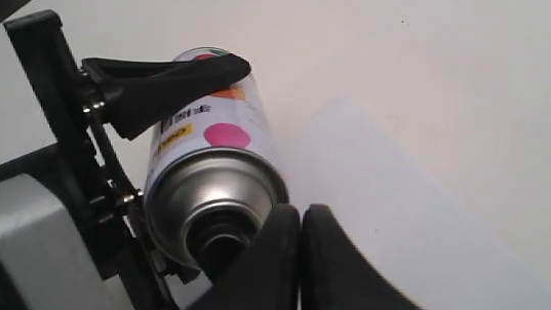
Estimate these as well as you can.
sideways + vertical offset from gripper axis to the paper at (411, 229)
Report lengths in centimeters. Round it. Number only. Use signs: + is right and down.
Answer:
[8, 11]
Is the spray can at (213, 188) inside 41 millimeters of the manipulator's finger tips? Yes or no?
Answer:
No
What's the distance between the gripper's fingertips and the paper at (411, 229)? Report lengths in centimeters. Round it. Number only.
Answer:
23
